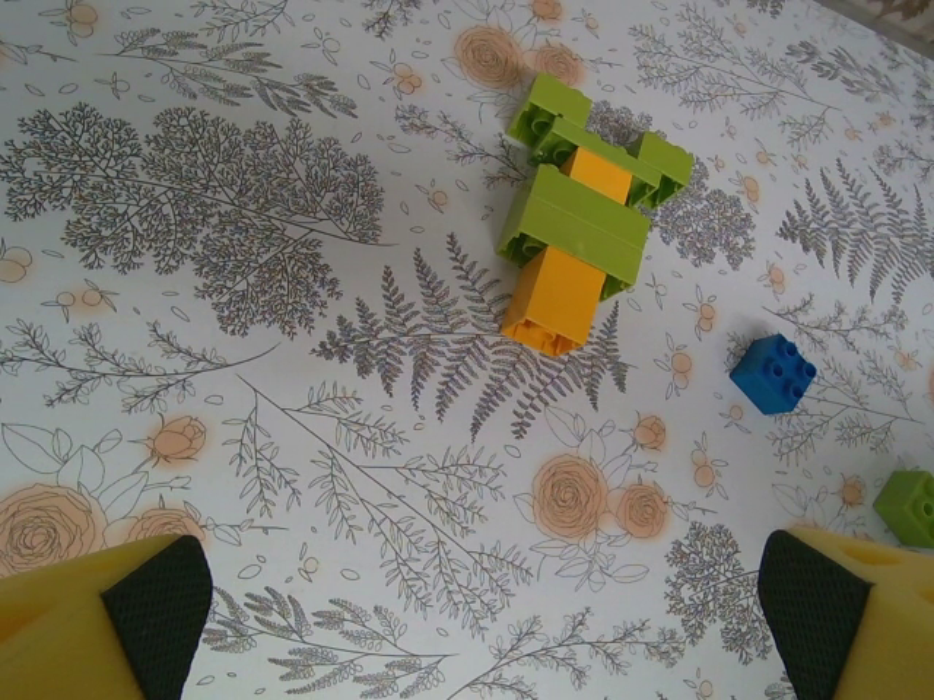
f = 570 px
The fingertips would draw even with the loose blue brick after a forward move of 0.200 m.
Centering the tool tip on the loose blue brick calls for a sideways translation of 0.160 m right.
